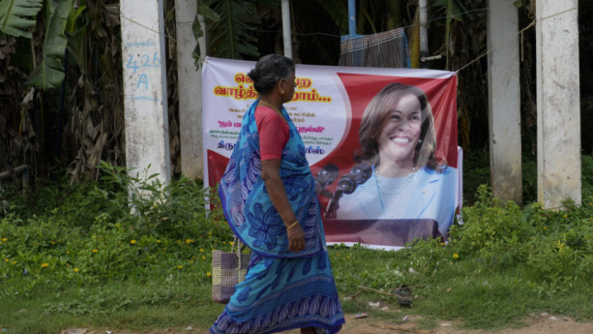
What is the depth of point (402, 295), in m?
5.516
